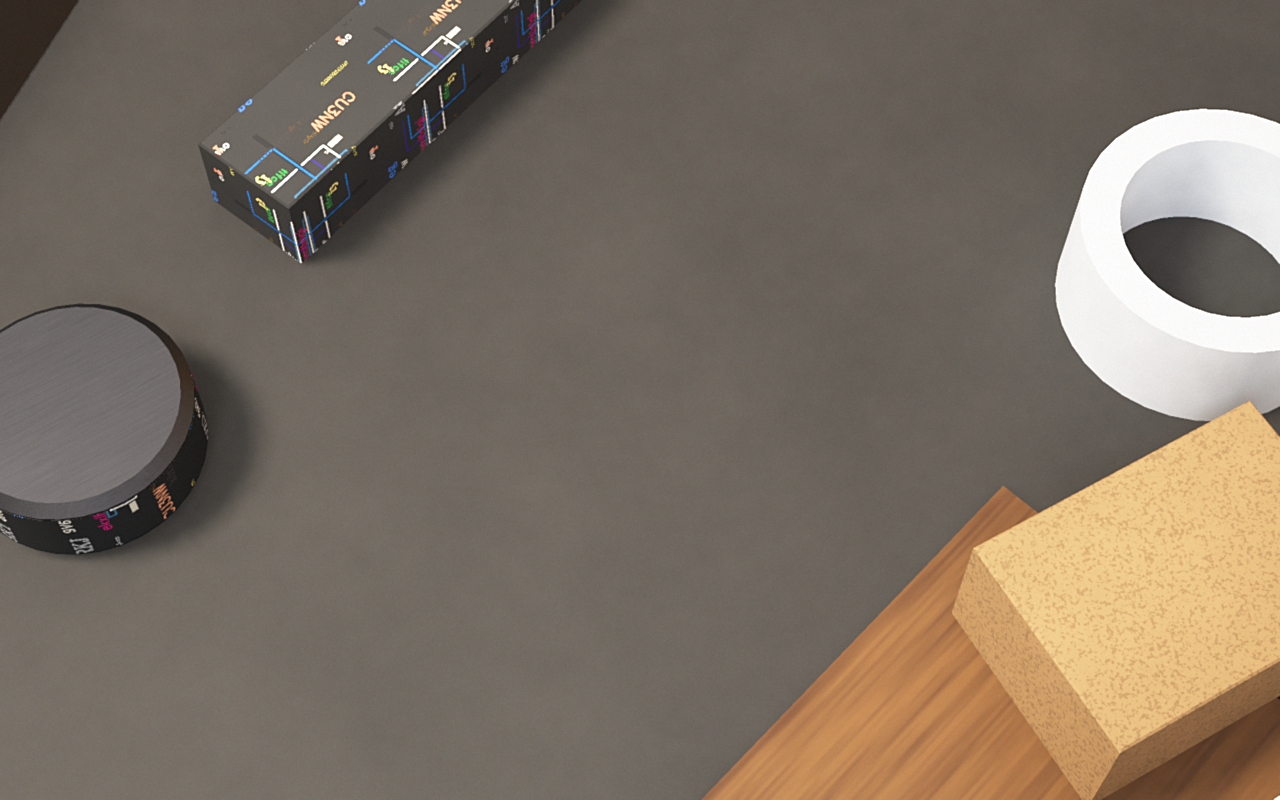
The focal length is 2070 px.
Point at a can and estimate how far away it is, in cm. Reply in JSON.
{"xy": [94, 428], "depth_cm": 70.0}
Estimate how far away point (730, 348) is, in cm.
75.9
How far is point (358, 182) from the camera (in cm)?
77.5
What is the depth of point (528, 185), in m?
0.795
